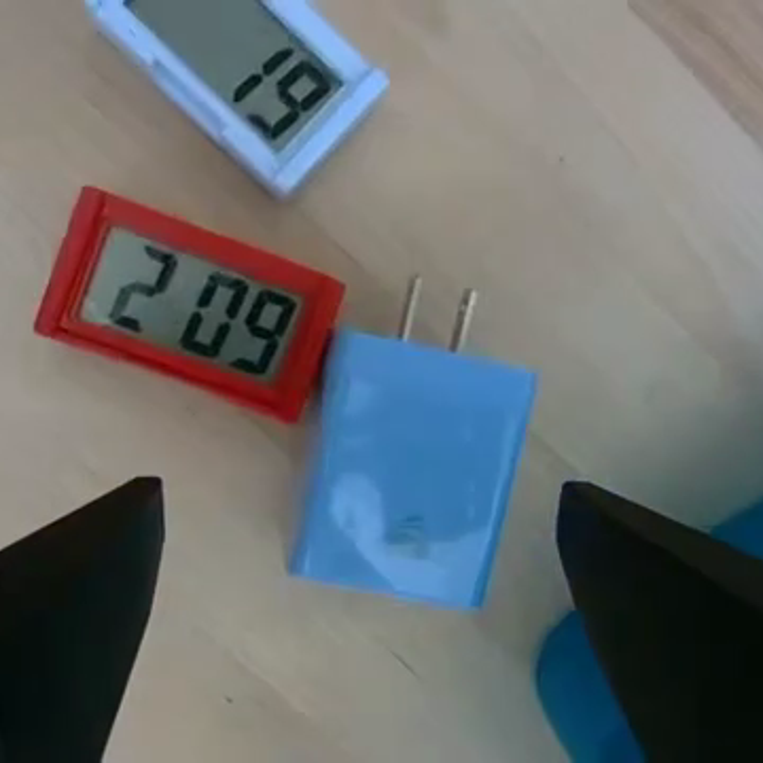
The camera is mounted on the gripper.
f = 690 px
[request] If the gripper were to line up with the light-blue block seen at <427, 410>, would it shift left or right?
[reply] To reach the light-blue block seen at <427, 410>, the hand has to go right.
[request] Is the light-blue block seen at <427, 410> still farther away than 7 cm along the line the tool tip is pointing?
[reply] no
